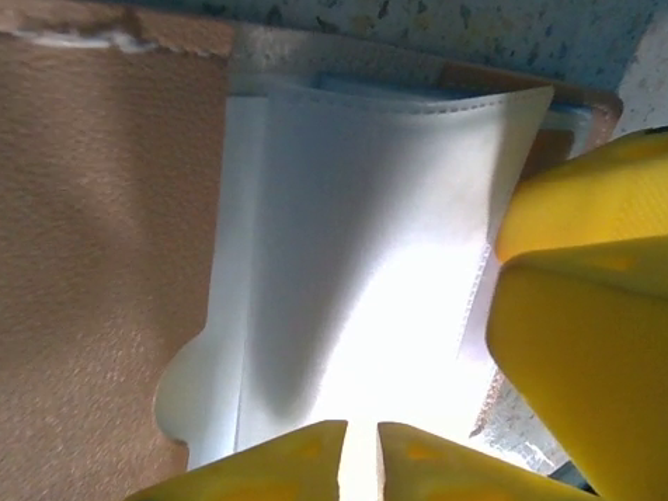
the surface at [149, 218] z distance from camera: 0.067m
depth reading for the surface at [277, 16]: 0.076m
camera depth of the surface at [470, 0]: 0.094m
